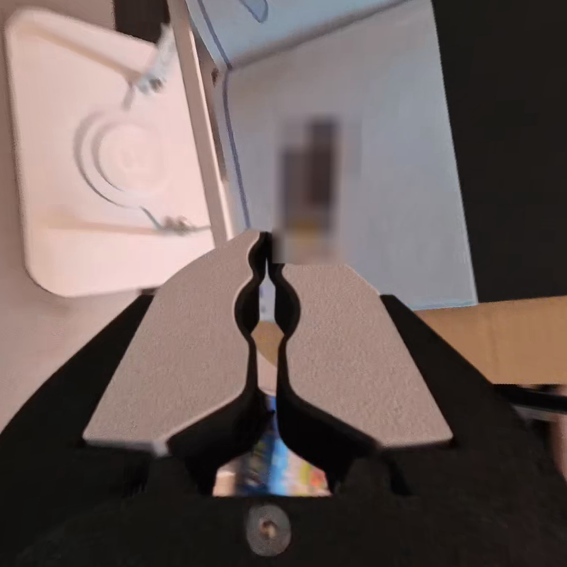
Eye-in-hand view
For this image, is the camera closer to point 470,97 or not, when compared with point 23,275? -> yep
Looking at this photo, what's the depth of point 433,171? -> 16.9 cm
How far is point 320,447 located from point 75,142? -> 32.0 cm
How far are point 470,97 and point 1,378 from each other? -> 33.0 cm
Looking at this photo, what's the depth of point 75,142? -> 29.8 cm
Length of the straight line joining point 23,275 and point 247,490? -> 28.6 cm
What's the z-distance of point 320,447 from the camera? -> 7.3 cm
